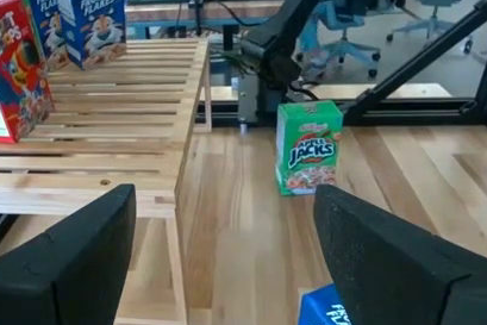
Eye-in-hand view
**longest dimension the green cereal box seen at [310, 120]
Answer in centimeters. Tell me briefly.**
The estimated length of the green cereal box seen at [310, 120] is 12.6 centimeters.

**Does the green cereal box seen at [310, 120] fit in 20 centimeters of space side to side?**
Yes

